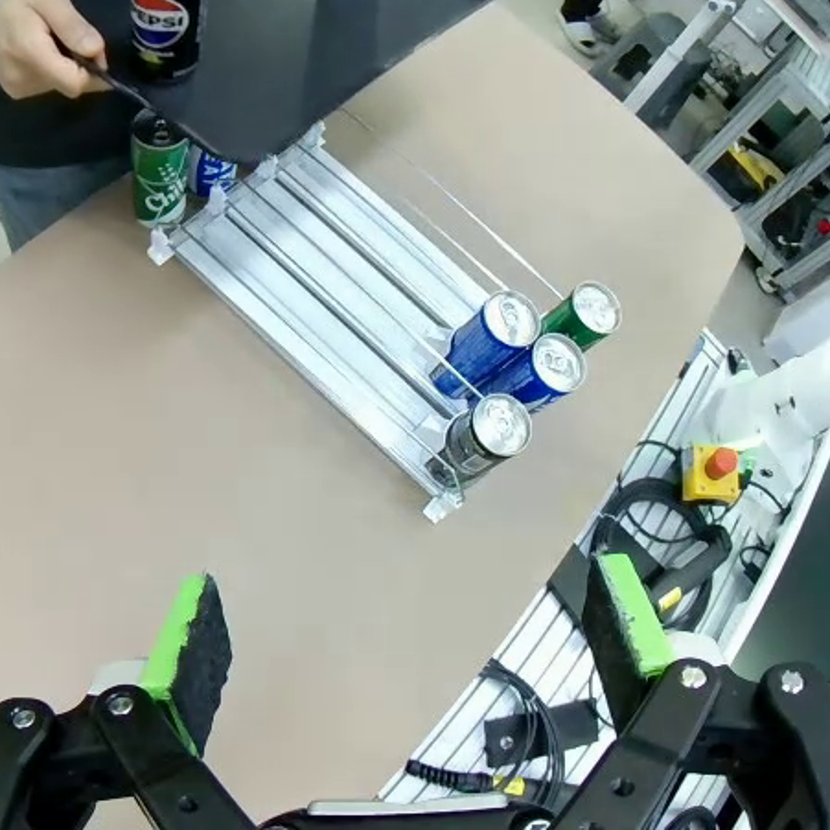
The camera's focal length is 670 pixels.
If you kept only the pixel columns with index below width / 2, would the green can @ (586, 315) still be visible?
no
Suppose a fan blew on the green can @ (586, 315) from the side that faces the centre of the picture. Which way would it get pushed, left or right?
right
